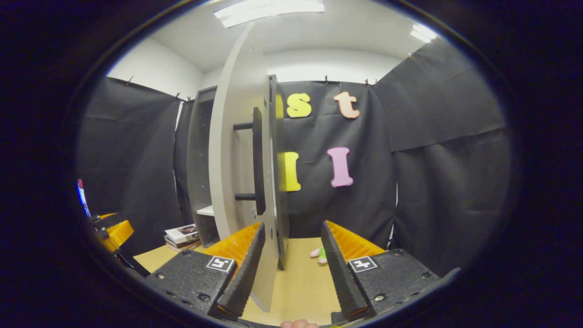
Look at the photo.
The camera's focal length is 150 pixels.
The depth of pixel [336, 153] is 892 millimetres.
Measured from the camera, pixel [411, 144] is 760 millimetres away.
Pixel [307, 108] appears at a camera distance of 944 millimetres.
Pixel [353, 267] sits 64 millimetres from the camera.
Measured point to point, pixel [307, 108] and pixel [353, 267] are 1035 millimetres apart.
Comparing how far pixel [405, 217] and pixel [246, 243] are from the camera, the farther is pixel [405, 217].
